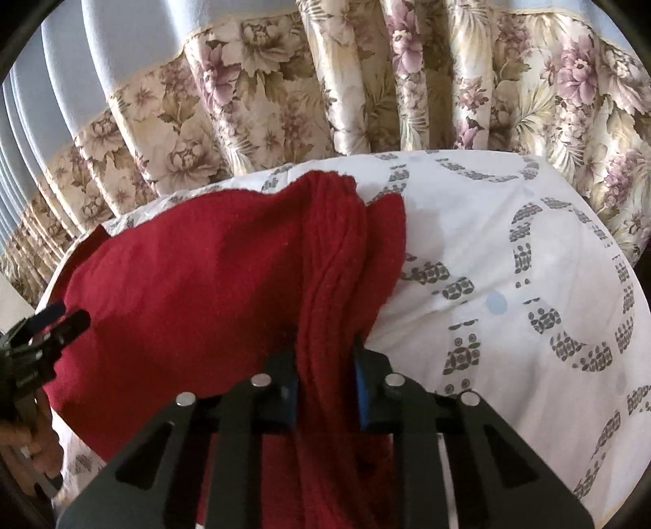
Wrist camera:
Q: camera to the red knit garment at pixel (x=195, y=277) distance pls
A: 135 mm
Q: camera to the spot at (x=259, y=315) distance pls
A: 120 mm
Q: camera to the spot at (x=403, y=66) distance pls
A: 257 mm
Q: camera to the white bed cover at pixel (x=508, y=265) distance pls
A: 141 mm
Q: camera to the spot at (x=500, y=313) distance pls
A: 123 mm
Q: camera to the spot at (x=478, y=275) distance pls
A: 143 mm
